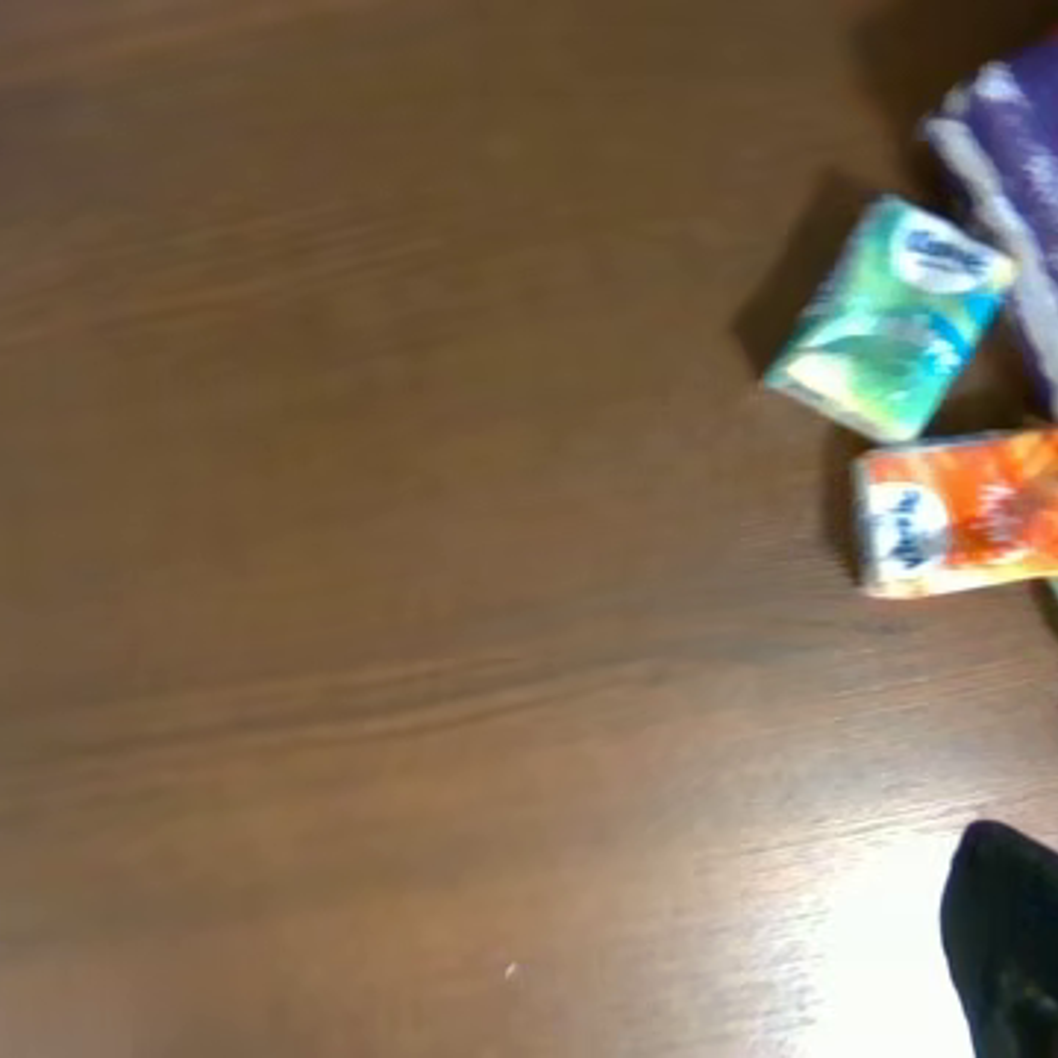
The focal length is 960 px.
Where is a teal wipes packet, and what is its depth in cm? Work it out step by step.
Location: (900, 312)
Endpoints: (835, 420), (950, 228)
Size in the image = sqrt((950 - 835)**2 + (420 - 228)**2) = 224 px
Real size ~ 7.7 cm
Distance from the camera = focal length * real size / size in the image = 960 * 7.7 / 224 = 33.0 cm
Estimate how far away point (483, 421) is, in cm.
36.2
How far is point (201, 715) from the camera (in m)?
0.367
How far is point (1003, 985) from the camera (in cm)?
8.5
